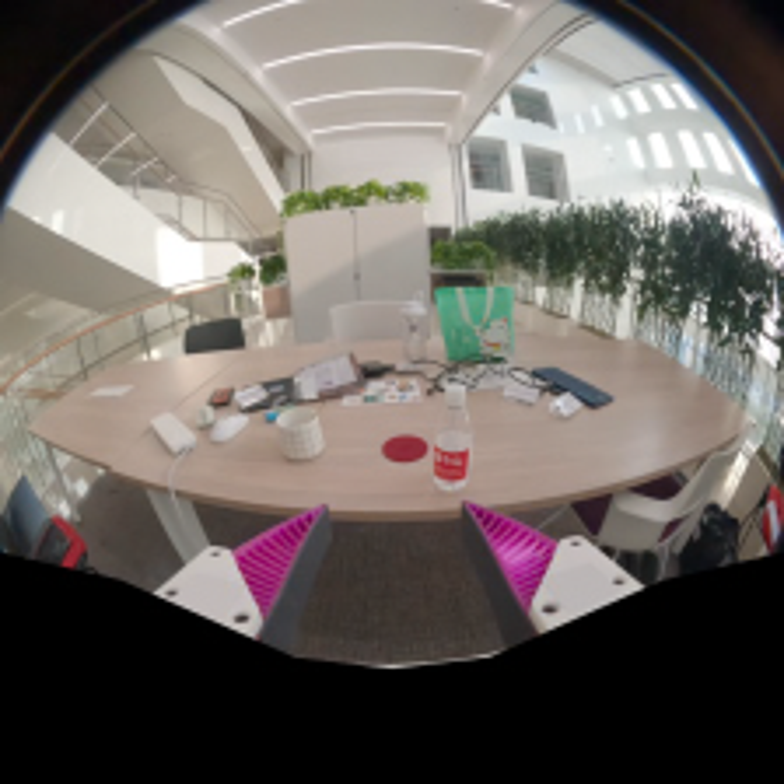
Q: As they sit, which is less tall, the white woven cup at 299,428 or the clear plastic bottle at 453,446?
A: The white woven cup is less tall.
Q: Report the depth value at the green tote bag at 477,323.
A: Approximately 954 millimetres.
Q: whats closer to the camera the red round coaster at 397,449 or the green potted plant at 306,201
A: The red round coaster is nearer the lens.
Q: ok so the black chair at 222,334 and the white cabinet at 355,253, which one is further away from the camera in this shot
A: It's the white cabinet.
